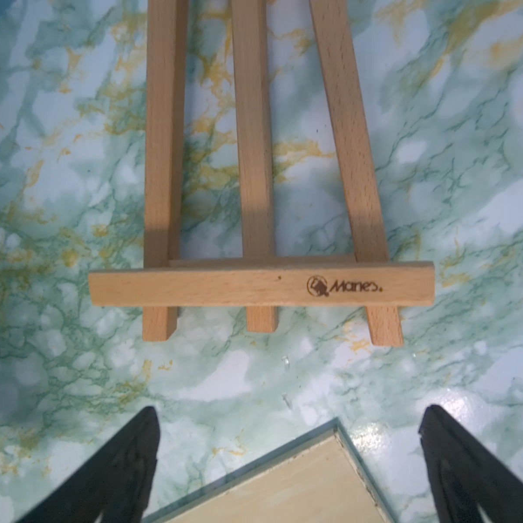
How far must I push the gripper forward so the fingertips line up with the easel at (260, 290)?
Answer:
6.7 centimeters.
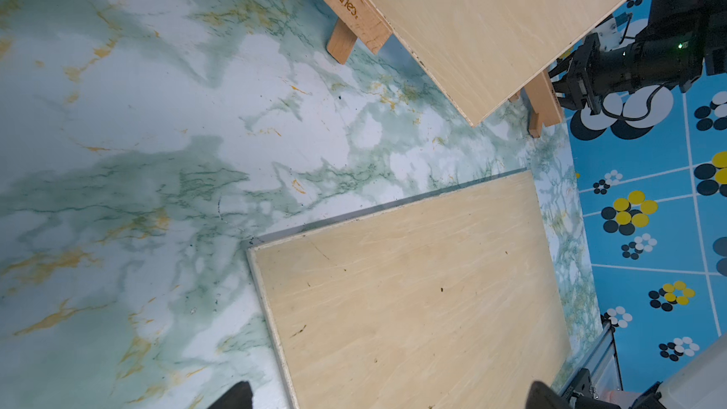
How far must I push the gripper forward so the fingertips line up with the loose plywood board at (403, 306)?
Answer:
14.1 centimeters.
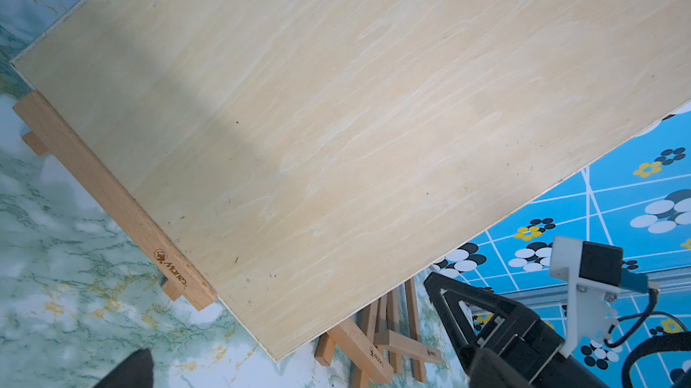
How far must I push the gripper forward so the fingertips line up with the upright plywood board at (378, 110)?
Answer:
17.1 centimeters.
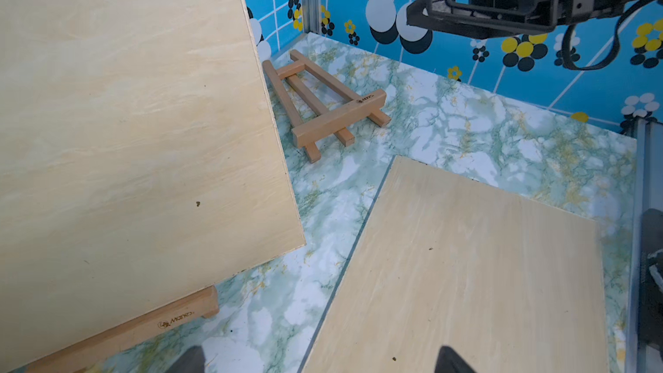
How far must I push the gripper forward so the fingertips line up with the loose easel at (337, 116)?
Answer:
44.5 centimeters.
